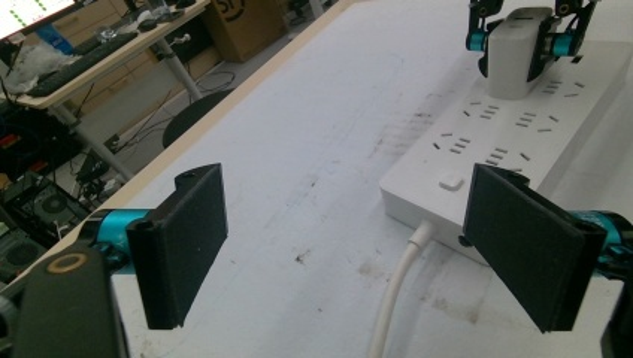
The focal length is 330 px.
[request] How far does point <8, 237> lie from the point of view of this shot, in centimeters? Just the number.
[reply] 115.0
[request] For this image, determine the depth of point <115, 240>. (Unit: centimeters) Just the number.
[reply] 7.7
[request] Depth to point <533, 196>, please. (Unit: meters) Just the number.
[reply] 0.079
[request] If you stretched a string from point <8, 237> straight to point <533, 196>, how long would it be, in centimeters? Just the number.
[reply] 158.8
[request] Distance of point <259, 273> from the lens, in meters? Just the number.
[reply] 0.245
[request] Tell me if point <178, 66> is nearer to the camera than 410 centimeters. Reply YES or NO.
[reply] YES
